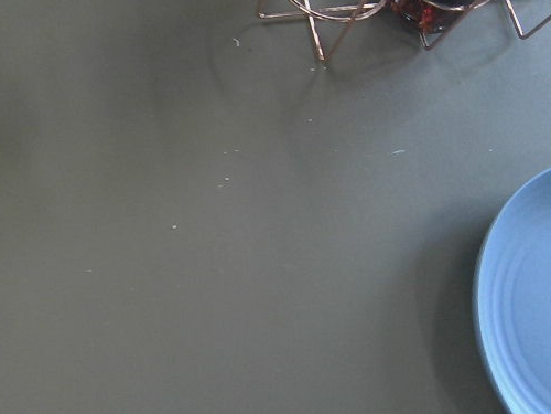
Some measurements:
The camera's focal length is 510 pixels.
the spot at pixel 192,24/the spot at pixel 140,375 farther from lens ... The spot at pixel 192,24
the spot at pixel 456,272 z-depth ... 14.9 inches
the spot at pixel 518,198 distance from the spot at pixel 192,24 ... 10.5 inches
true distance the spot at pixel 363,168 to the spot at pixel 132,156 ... 6.5 inches
